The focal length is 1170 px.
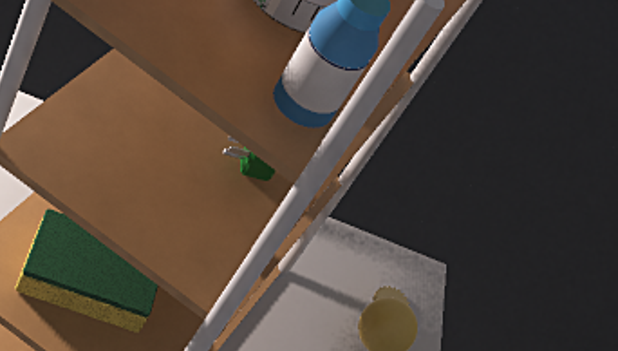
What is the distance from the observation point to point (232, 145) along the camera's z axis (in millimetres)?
955

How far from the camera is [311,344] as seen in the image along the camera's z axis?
4.245 ft

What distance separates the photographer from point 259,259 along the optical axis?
30.61 inches

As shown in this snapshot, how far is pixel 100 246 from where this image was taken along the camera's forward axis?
100.5 cm

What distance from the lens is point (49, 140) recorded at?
88.1 cm

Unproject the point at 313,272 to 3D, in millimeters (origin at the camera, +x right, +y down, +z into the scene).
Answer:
(5, 112, 1360)

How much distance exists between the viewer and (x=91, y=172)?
87.8 centimetres

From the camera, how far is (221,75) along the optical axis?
29.83 inches

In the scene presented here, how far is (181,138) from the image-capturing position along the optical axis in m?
0.937
